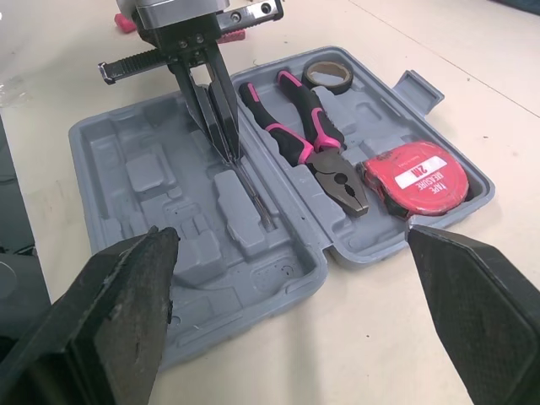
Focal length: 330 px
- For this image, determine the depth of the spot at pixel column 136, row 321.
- The spot at pixel column 136, row 321 sits about 0.067 m away.
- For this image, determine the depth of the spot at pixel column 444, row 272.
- The spot at pixel column 444, row 272 sits about 0.081 m away.
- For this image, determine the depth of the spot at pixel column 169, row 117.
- The spot at pixel column 169, row 117 sits about 0.271 m away.
